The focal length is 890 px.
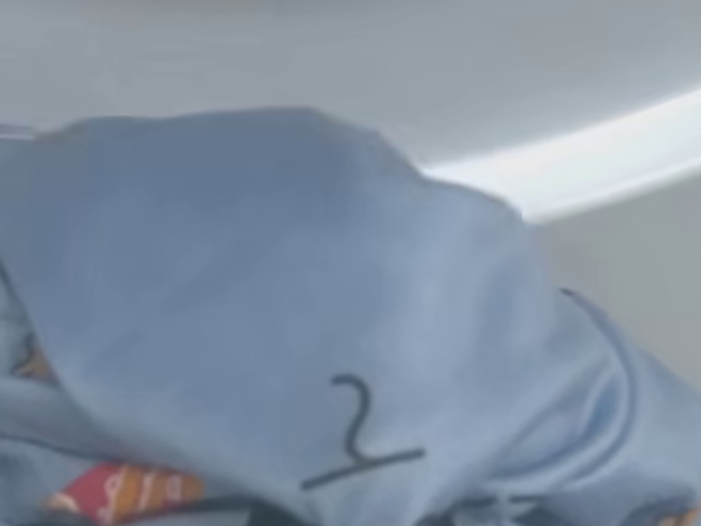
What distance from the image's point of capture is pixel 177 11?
0.669ft

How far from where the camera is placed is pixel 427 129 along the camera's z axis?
0.230m

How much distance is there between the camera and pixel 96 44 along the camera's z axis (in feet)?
0.668

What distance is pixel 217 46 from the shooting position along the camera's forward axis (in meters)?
0.204

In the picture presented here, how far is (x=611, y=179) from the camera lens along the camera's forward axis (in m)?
0.235

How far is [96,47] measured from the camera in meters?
0.204

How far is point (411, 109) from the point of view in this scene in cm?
22.3
